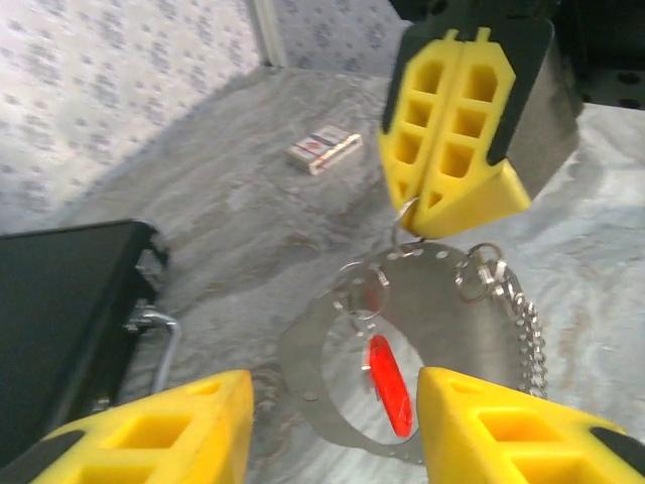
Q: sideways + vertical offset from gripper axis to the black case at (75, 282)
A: Go 23.2 cm left and 11.4 cm down.
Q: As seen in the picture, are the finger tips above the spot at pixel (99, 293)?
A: No.
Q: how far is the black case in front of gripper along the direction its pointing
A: 23.2 cm forward.
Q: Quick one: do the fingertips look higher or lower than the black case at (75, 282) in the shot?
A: The fingertips are lower in the shot.
